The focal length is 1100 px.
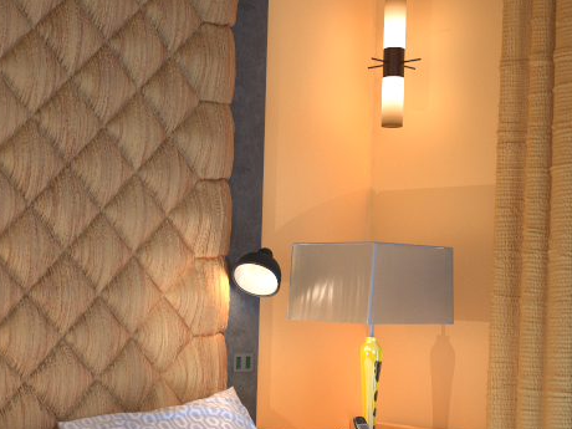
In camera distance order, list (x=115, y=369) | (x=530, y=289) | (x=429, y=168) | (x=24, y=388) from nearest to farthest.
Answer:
1. (x=24, y=388)
2. (x=115, y=369)
3. (x=530, y=289)
4. (x=429, y=168)

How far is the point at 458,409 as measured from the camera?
14.8 ft

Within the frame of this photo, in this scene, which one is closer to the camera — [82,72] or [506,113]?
[82,72]

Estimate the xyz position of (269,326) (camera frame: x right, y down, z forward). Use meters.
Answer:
(-0.07, 0.46, 4.47)

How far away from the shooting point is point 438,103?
15.4 ft

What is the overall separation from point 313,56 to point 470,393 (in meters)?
1.54

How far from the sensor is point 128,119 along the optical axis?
3.89 m

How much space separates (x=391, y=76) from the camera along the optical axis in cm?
458

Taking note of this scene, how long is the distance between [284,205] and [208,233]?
0.52 metres

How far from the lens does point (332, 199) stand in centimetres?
476

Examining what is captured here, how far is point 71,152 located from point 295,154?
117 centimetres

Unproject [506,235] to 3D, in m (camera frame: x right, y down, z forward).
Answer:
(0.82, 0.08, 4.19)

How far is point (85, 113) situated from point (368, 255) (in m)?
1.13

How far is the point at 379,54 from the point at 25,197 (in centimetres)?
196

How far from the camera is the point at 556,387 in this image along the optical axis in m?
3.95

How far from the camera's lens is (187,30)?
13.4 feet

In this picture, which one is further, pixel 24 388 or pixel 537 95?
pixel 537 95

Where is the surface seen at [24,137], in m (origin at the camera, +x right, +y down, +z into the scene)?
(-0.86, -0.25, 3.59)

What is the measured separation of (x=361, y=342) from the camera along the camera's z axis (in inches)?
192

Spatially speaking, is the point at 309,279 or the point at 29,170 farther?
the point at 309,279

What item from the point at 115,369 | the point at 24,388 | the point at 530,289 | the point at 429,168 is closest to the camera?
the point at 24,388

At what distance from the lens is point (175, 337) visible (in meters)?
4.00

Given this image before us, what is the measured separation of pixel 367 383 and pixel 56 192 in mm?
1419
